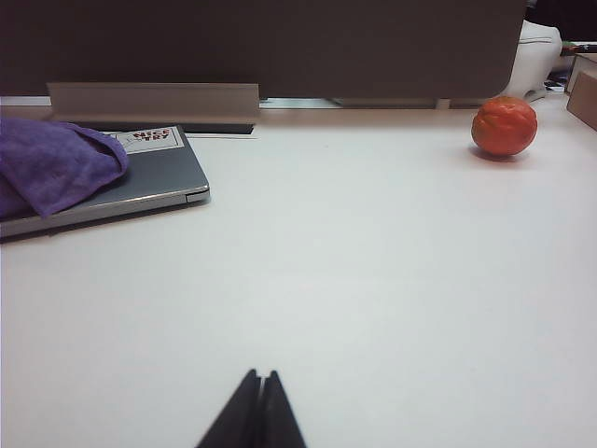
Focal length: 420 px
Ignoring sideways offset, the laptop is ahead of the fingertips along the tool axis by 0.371 meters.
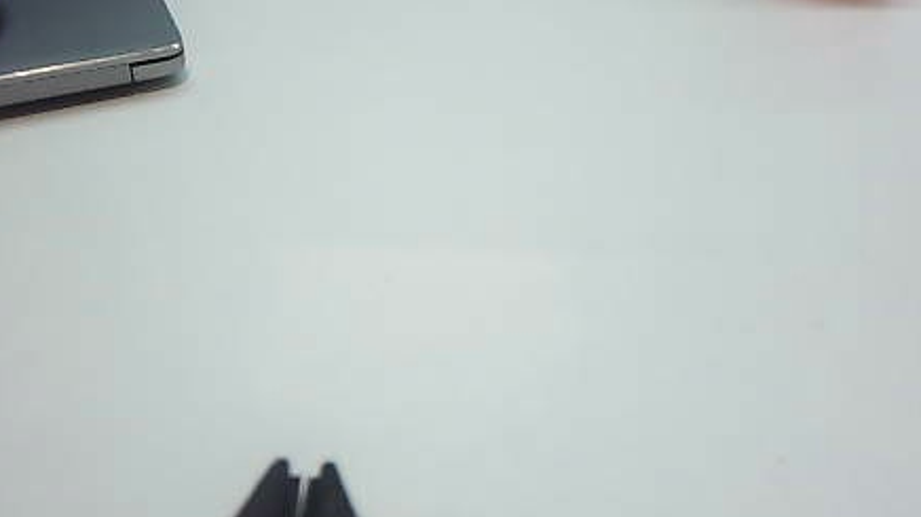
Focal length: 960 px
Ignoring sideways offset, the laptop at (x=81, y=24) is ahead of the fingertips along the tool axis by 0.371 meters.
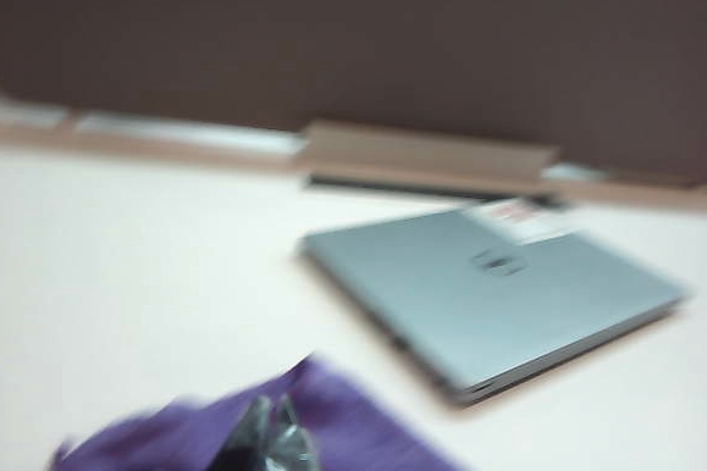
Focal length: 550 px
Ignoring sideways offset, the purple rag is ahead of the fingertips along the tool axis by 0.128 meters.
